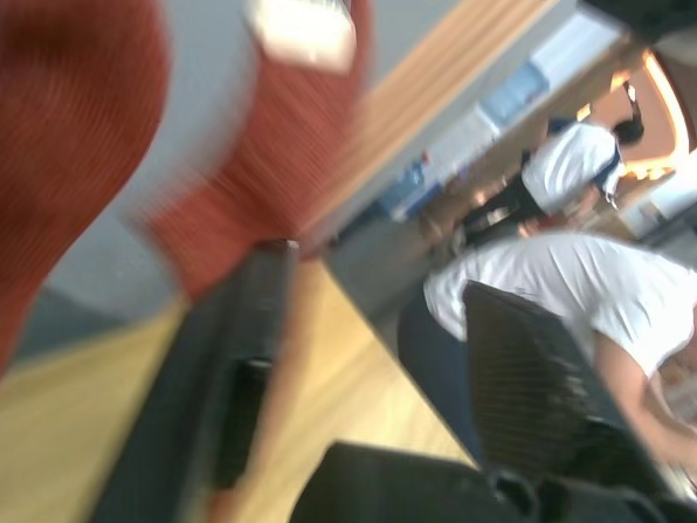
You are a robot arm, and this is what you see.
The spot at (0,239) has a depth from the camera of 3.6 inches.
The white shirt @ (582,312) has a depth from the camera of 37.1 inches.
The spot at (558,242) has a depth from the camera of 39.0 inches.
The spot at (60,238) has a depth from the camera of 3.8 inches.
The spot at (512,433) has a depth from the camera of 3.0 inches.
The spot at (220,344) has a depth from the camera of 2.5 inches.
